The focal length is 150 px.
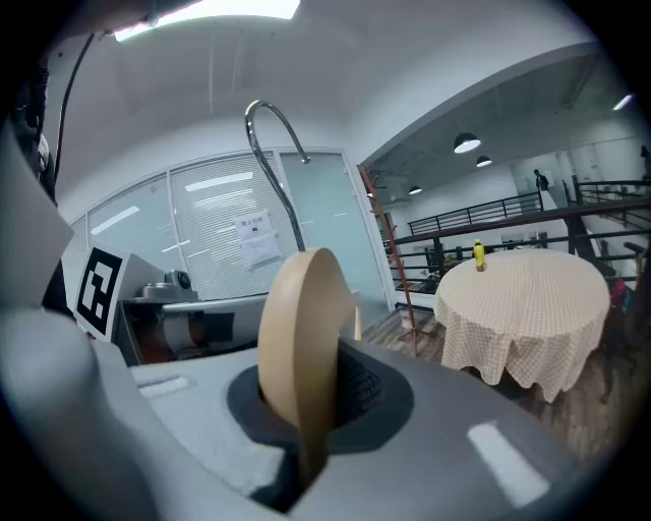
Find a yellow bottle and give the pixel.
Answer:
(478, 253)

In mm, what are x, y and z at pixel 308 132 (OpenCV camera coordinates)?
(-239, -1704, 1727)

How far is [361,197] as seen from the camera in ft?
6.725

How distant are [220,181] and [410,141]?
5.610 metres

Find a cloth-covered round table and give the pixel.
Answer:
(525, 309)

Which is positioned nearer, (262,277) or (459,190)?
(262,277)

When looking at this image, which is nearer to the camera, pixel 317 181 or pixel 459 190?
pixel 317 181

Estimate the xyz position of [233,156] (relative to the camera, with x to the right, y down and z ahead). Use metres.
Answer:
(-1.000, -1.106, 1.324)

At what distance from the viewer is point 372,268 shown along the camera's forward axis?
2.125 metres

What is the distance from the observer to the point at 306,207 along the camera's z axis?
1705mm

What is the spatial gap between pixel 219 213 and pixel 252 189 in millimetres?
413

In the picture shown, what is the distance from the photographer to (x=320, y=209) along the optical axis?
179.4cm

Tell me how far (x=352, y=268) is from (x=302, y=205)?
0.994m

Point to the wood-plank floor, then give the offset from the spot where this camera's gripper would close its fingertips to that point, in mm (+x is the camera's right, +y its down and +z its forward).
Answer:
(386, 327), offset (820, 879, 1812)

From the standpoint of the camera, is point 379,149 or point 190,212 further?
point 379,149

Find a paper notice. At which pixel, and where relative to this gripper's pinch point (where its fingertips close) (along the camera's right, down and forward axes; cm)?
(257, 241), offset (-65.5, -21.9, 130.0)

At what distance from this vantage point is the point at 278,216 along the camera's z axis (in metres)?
1.532

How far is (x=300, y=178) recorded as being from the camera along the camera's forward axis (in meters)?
1.687

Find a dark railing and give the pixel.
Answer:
(488, 216)

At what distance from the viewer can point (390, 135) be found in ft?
4.933

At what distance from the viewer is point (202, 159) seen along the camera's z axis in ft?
3.833

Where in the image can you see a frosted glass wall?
(326, 234)

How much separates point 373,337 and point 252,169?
8.077 feet
